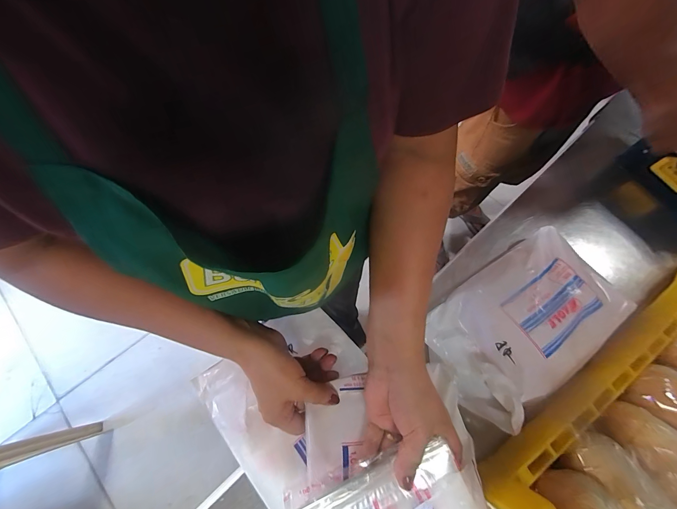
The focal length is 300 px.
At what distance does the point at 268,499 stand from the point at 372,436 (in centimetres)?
13.5

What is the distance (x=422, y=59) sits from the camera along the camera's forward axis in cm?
18.6

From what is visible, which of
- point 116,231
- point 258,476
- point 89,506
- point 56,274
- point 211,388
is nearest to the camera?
point 116,231

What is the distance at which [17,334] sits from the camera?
122.5cm

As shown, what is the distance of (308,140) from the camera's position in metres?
0.179

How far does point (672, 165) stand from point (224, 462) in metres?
1.257

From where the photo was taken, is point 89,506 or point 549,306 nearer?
point 549,306

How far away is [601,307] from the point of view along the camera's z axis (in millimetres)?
395

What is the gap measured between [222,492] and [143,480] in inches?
30.62

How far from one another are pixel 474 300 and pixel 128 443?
107.4cm

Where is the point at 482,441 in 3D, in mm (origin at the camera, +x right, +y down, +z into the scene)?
(171, 221, 362)

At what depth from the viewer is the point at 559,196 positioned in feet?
1.776

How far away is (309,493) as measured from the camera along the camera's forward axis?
0.283m

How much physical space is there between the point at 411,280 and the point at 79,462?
3.780 feet

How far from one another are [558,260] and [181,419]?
42.83 inches

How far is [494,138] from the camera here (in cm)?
65.8

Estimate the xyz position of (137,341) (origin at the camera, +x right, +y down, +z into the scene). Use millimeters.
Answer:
(-680, 293, 1019)

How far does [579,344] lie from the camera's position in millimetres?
380

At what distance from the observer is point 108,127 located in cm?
14.4

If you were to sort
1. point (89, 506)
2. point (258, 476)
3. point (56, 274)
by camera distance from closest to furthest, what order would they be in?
point (56, 274), point (258, 476), point (89, 506)

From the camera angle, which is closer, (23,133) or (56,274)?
(23,133)

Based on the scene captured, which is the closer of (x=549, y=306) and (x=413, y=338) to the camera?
(x=413, y=338)

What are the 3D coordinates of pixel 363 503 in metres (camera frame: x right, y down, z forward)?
(0.022, 0.225, 0.275)
